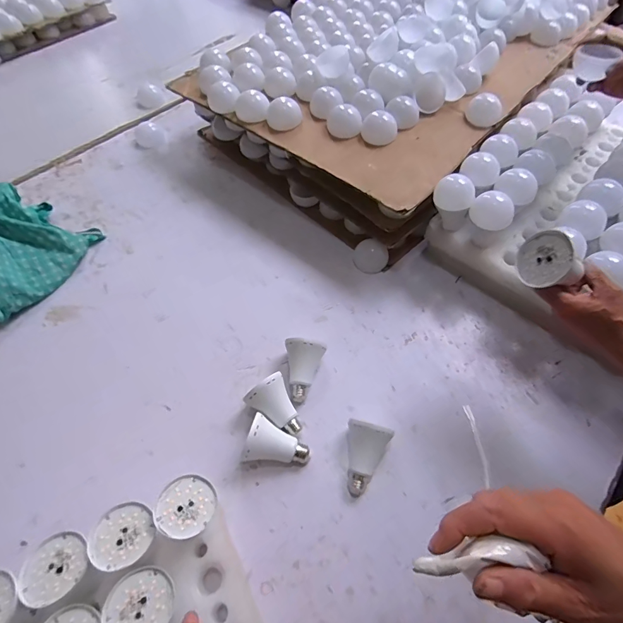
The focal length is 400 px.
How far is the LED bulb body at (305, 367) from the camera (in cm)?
60.2
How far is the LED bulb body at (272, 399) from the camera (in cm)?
56.1
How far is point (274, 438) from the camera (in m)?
0.51
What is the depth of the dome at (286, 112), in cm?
74.9
